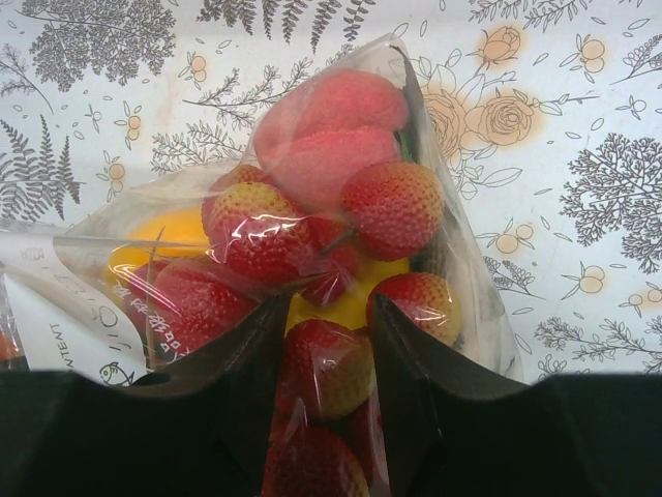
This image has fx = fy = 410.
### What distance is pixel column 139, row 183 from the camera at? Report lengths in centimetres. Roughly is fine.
It's 28 centimetres away.

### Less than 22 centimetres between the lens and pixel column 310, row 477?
Yes.

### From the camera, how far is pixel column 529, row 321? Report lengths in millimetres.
Its depth is about 224 millimetres.

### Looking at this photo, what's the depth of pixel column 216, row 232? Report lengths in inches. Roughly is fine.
Its depth is about 6 inches.

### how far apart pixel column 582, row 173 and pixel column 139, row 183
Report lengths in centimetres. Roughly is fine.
approx 27 centimetres

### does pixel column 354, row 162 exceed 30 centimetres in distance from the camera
No.

